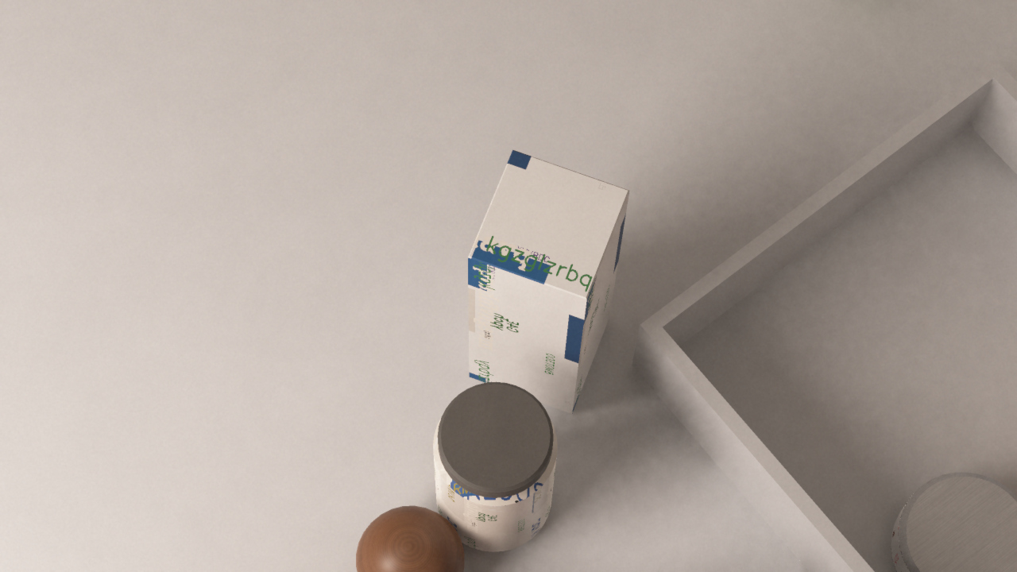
Between the surface at (966, 415) and the box @ (543, 279), which is further from where the shot was taken?
surface at (966, 415)

Checking: how far is the jar @ (495, 465) from my camera right now, in m? Leave out the unit.
1.26

So how far away from us is the surface at (884, 60) in this picture, in m? Leave out the unit.
1.51

Distance, the box @ (543, 279) to the jar @ (495, 465), in m? Leave out the unit.
0.12

distance from camera to the surface at (287, 179), in m? Leave out the unit.
1.47

